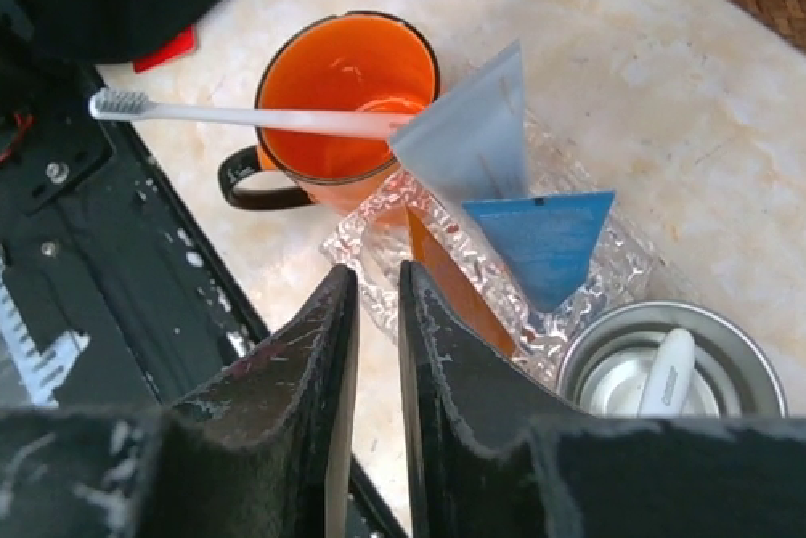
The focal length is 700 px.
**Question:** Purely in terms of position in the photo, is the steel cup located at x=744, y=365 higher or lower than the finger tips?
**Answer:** Lower.

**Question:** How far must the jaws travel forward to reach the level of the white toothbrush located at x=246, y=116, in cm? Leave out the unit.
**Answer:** 14.6

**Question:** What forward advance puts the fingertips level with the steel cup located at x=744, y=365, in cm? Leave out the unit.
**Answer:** 2.8

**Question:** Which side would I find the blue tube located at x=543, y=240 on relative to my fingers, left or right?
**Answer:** right

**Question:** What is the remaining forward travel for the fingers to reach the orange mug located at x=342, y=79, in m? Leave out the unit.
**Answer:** 0.194

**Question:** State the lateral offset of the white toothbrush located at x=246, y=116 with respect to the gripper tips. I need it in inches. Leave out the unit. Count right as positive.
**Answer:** -2.5

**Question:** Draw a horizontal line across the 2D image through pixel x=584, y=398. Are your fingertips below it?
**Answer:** No.

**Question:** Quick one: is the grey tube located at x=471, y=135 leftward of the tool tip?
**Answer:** No.

